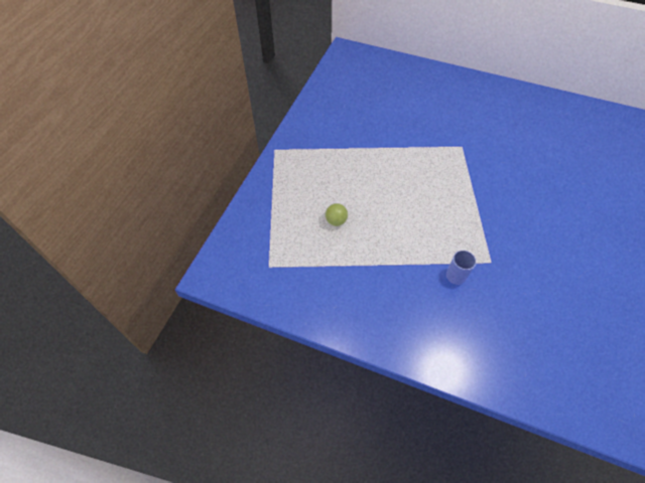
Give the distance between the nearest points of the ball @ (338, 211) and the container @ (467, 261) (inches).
8
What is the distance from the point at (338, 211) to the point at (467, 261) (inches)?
9
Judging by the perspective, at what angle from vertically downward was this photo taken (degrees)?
32
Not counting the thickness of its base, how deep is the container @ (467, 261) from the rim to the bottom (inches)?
2
